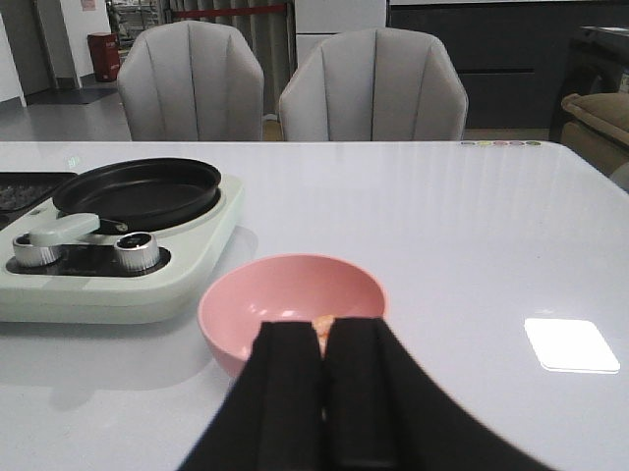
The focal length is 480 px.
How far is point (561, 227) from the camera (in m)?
0.565
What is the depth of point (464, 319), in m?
0.413
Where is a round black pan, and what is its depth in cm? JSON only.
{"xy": [147, 195], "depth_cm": 53.4}
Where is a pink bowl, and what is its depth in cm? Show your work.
Location: (293, 287)
Edges: (204, 335), (363, 270)
Size in the image = √((363 − 204)² + (335 − 270)²) = 172 px
Physical size ≈ 13.1 cm
Depth = focal length × physical size ÷ size in the image = 480 × 13.1 ÷ 172 = 36.6 cm
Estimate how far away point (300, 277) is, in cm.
39.3
